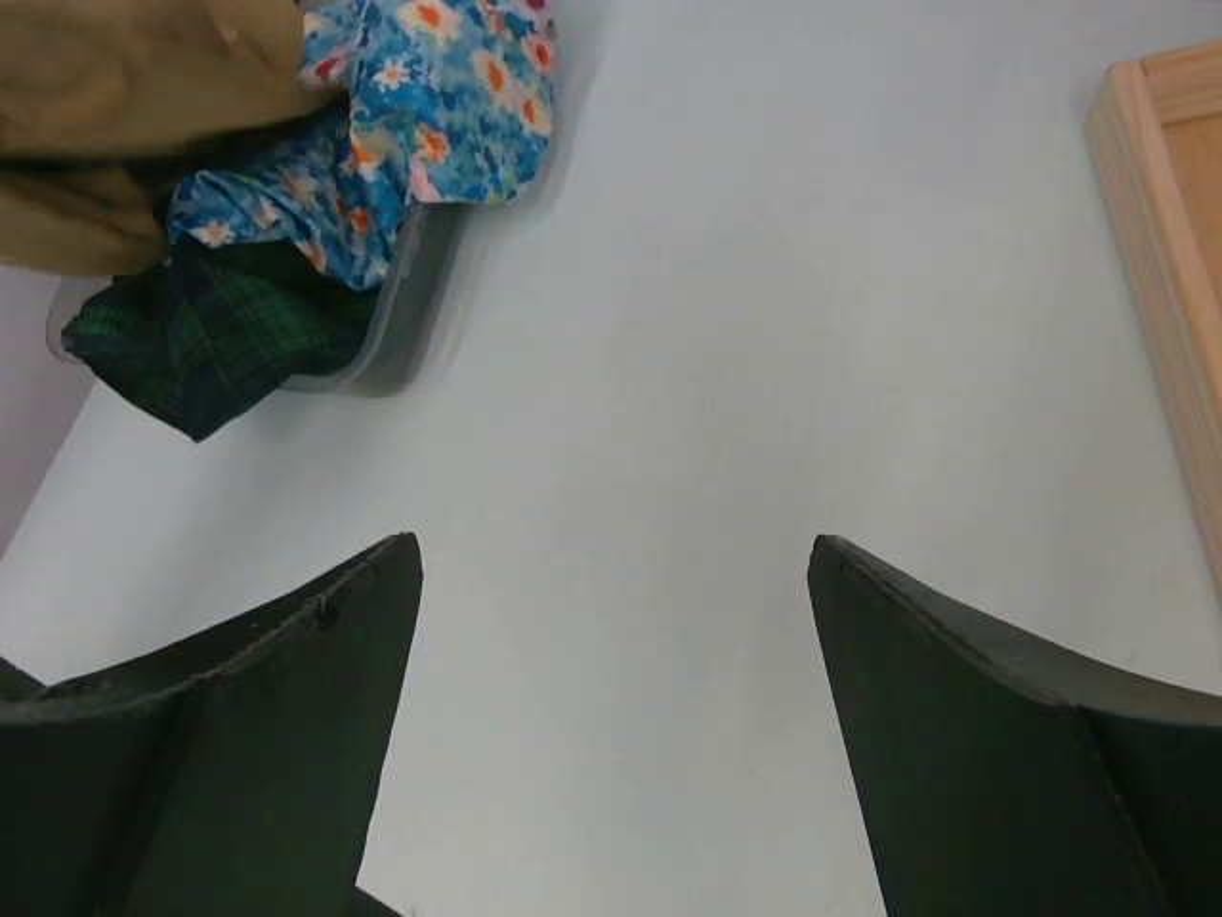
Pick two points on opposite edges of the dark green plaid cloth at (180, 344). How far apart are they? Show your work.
True size ≈ 15.4 cm
Opposite edges: (106, 383), (318, 274)
Size in pixels = √((318 − 106)² + (383 − 274)²) = 238 px
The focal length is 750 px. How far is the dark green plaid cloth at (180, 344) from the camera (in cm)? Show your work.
Depth = focal length × true size / size in pixels = 750 × 15.4 / 238 = 48.5 cm
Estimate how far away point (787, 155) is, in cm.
51.6
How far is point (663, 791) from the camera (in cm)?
42.3
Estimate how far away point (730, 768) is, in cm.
41.6
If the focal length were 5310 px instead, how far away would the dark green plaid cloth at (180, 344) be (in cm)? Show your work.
Depth = focal length × true size / size in pixels = 5310 × 15.4 / 238 = 343.6 cm
